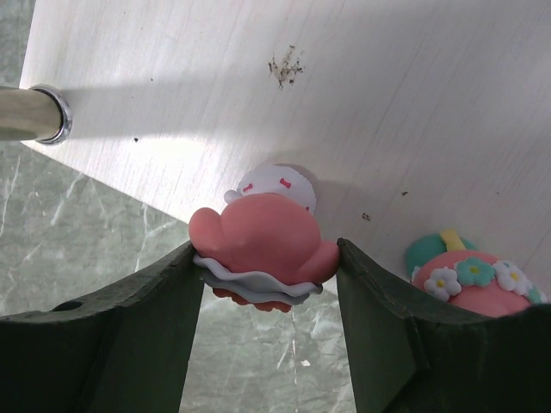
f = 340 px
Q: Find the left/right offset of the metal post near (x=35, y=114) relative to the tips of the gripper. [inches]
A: left 4.5
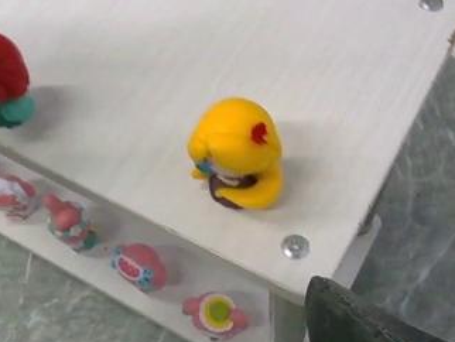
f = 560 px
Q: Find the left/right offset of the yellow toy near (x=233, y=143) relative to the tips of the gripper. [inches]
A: right 1.2
